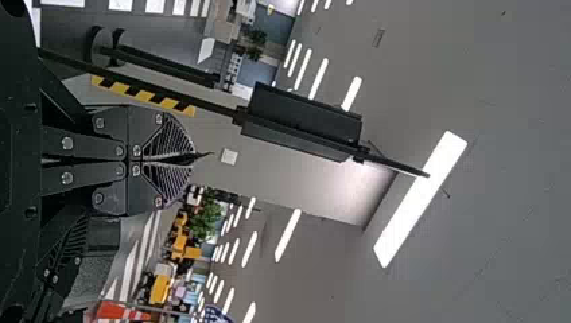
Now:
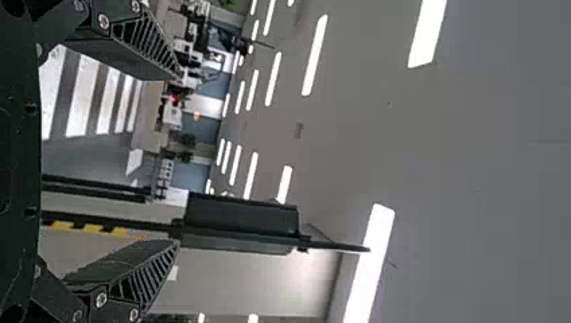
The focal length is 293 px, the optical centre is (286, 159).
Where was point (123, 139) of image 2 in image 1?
[197, 24]
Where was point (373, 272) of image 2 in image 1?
[424, 197]
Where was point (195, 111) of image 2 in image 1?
[270, 3]
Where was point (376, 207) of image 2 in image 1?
[447, 135]
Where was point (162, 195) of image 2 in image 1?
[228, 90]
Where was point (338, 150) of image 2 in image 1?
[420, 65]
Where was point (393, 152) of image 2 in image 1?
[489, 76]
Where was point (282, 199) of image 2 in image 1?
[346, 108]
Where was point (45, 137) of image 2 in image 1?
[126, 10]
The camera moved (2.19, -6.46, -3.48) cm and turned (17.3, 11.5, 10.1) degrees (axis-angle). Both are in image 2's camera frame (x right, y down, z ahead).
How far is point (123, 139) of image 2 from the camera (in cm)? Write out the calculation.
Same point in image 1: (197, 24)
Lens distortion: small
With the camera's turn undone = (197, 24) rotated by (-17.3, -11.5, -10.1) degrees = (123, 136)
Disparity in y = 136 - 139 = -3 px, too small to triangulate
Depth ≈ 495.2 cm
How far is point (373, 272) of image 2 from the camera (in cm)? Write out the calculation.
Same point in image 1: (424, 197)
Lens distortion: small
With the camera's turn undone = (424, 197) rotated by (-17.3, -11.5, -10.1) degrees = (377, 266)
Disparity in y = 266 - 272 = -6 px, too small to triangulate
Depth ≈ 232.6 cm
